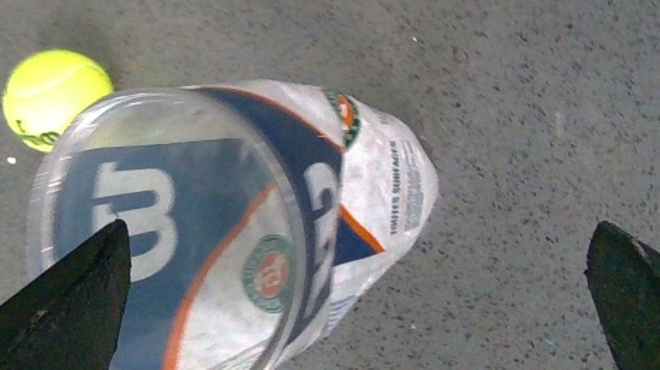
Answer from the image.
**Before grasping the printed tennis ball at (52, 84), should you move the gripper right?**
Nope.

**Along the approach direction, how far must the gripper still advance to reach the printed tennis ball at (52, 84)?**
24.0 centimeters.

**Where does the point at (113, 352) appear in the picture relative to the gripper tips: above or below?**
Below.

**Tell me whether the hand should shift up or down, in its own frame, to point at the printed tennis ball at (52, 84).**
Down.

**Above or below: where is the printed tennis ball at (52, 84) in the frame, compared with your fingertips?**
Above.

